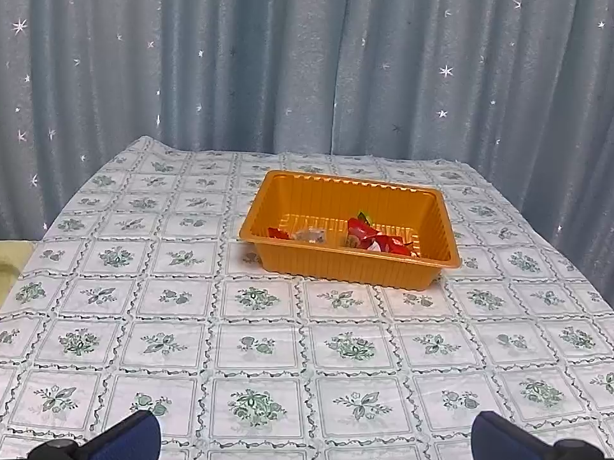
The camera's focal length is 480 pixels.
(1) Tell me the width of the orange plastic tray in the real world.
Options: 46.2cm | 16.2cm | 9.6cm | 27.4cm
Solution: 27.4cm
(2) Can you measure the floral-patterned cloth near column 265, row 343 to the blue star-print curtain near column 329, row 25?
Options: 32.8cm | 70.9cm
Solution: 70.9cm
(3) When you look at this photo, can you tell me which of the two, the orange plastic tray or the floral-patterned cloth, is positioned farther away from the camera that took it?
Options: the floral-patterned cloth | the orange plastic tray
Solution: the orange plastic tray
